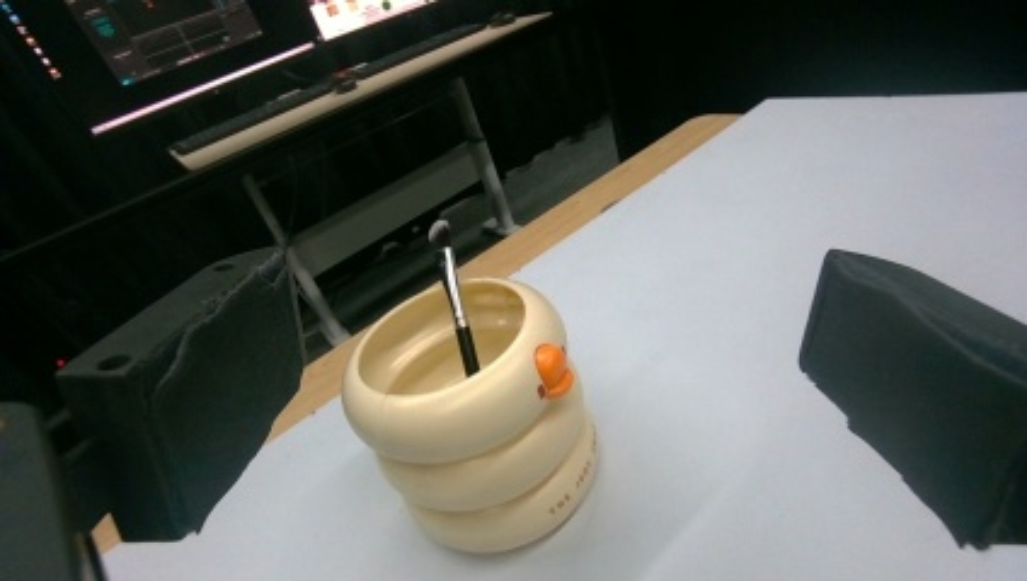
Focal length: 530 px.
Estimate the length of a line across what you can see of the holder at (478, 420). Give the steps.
Physical size ≈ 13.0 cm
Opposite edges: (405, 300), (562, 524)
Size in the image = √((562 - 405)² + (524 - 300)²) = 274 px
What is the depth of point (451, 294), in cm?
25.6
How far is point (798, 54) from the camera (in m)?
1.14
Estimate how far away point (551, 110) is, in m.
2.59
